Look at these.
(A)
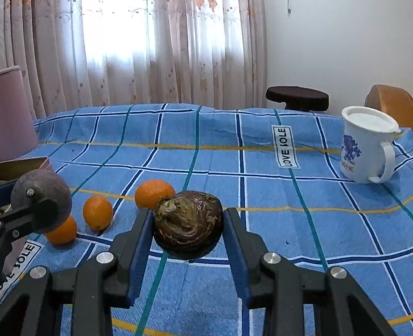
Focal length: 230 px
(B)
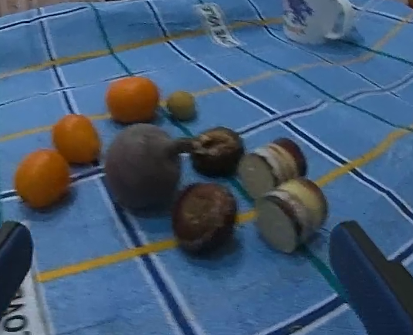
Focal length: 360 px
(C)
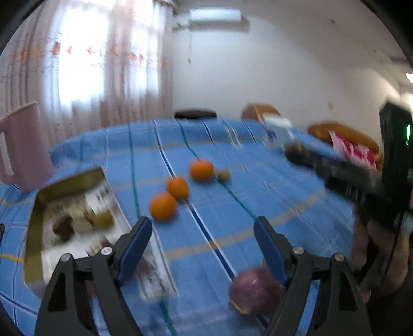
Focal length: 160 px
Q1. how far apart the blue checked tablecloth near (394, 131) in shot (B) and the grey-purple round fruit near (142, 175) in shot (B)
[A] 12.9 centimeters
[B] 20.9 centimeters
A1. [B] 20.9 centimeters

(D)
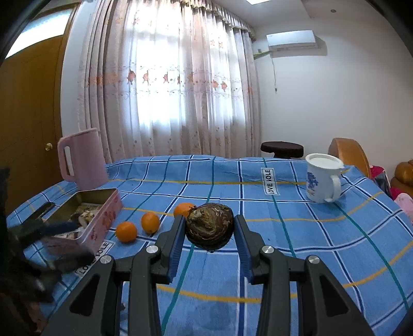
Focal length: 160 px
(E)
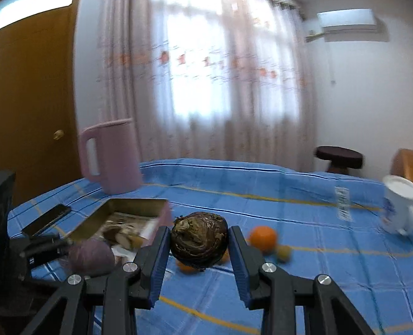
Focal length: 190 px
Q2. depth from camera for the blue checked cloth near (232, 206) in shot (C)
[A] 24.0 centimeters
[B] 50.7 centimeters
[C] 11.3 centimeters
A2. [A] 24.0 centimeters

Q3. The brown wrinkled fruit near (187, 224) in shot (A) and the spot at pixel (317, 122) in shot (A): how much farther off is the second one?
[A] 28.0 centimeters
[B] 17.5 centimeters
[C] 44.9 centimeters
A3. [A] 28.0 centimeters

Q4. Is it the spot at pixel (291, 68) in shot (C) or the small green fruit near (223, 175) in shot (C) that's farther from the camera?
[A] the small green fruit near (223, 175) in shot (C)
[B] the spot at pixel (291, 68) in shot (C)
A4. [B] the spot at pixel (291, 68) in shot (C)

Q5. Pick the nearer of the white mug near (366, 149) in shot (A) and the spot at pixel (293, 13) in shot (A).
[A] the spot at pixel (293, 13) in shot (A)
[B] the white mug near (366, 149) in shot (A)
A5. [B] the white mug near (366, 149) in shot (A)

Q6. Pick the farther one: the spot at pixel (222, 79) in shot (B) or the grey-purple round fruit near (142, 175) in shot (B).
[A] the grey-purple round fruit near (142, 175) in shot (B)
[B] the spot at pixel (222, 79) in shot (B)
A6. [B] the spot at pixel (222, 79) in shot (B)

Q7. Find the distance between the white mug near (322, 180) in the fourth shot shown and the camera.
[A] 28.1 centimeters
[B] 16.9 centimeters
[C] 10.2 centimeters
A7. [A] 28.1 centimeters

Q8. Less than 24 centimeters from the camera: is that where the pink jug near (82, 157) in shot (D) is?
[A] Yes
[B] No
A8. [B] No

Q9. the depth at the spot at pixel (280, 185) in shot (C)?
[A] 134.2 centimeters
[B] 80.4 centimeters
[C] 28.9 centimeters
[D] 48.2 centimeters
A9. [C] 28.9 centimeters

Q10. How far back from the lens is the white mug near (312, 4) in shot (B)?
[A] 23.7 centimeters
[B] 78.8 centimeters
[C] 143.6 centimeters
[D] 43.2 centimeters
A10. [D] 43.2 centimeters

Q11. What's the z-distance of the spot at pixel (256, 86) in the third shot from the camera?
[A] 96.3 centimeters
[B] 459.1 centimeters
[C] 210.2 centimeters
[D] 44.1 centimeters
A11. [C] 210.2 centimeters

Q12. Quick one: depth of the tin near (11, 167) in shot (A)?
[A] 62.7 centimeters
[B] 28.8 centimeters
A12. [B] 28.8 centimeters

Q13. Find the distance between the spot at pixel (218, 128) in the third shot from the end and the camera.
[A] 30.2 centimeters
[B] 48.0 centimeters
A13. [B] 48.0 centimeters

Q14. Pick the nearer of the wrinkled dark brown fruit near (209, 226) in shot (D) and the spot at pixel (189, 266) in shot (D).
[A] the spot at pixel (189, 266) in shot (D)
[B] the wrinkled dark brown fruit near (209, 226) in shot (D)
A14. [B] the wrinkled dark brown fruit near (209, 226) in shot (D)

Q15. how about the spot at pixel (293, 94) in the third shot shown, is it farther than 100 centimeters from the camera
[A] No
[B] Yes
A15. [B] Yes

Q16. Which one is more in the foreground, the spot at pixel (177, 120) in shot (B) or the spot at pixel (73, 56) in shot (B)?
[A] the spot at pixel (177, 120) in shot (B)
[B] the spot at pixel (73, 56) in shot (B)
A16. [A] the spot at pixel (177, 120) in shot (B)

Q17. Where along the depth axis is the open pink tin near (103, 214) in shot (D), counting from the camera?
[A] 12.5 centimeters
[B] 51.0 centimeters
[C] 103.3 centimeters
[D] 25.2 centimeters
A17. [D] 25.2 centimeters

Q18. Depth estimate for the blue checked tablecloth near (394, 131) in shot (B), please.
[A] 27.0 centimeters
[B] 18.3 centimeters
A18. [A] 27.0 centimeters

